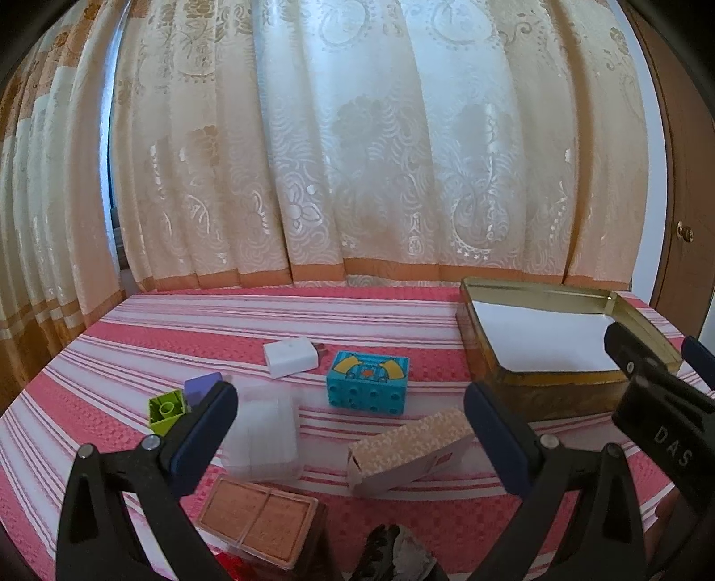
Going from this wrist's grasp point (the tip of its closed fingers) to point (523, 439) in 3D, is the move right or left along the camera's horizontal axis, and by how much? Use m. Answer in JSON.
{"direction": "right", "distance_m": 0.053}

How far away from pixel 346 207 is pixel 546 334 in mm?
347

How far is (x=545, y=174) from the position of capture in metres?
0.328

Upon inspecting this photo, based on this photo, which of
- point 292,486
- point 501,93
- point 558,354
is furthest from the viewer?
point 501,93

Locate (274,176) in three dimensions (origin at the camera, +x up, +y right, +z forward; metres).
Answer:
(0.189, -0.109, 0.357)

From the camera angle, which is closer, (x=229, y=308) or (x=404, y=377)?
(x=404, y=377)

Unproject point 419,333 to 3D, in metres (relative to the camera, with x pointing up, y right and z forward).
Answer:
(-0.033, 0.083, 0.316)

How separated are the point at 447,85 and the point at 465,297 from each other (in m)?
0.315

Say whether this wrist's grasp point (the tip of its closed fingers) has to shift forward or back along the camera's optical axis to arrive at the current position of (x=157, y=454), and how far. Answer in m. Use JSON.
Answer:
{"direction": "back", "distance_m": 0.075}

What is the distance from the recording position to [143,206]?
0.389 meters

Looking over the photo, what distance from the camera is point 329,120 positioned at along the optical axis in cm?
36.1

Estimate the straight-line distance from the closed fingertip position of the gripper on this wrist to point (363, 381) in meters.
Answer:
0.077

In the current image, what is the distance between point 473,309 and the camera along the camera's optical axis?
0.254 metres

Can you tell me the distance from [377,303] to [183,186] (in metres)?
0.384

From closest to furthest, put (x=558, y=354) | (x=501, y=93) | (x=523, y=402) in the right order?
1. (x=523, y=402)
2. (x=558, y=354)
3. (x=501, y=93)

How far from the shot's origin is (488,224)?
0.377 m

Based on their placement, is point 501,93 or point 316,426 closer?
point 316,426

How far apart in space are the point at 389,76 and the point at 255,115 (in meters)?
0.200

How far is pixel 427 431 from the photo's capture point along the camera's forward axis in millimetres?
144

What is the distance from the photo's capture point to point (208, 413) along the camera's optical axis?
0.262 feet

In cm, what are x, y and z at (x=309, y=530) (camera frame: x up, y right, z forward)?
(-10.6, -1.9, 9.5)

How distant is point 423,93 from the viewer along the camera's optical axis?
301mm

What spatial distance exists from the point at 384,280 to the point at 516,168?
28.9 cm

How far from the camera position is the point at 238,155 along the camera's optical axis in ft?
1.112

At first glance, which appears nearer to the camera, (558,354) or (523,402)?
(523,402)

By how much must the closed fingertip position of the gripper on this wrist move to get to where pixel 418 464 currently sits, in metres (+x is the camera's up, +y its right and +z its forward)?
(-0.055, 0.039, 0.003)

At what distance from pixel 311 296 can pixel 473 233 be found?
10.87 inches
